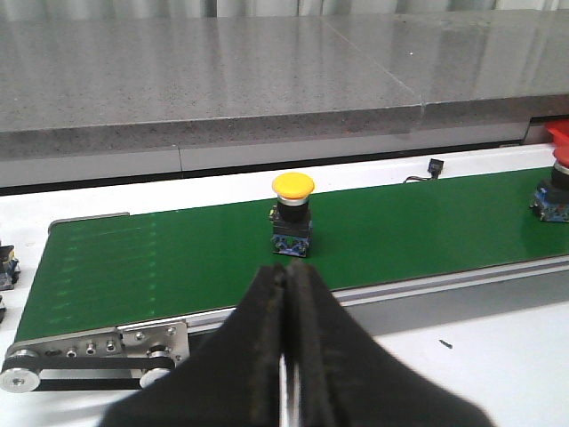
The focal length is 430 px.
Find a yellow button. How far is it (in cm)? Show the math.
Location: (291, 184)
Edge pixels: (272, 185), (314, 185)
Size in pixels = 314 - 272 = 42 px
Actual size: about 3.7 cm
Distance = focal length * actual size / size in pixels = 430 * 3.7 / 42 = 37.9 cm
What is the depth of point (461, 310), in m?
0.45
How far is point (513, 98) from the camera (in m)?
0.70
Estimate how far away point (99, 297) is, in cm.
36.9
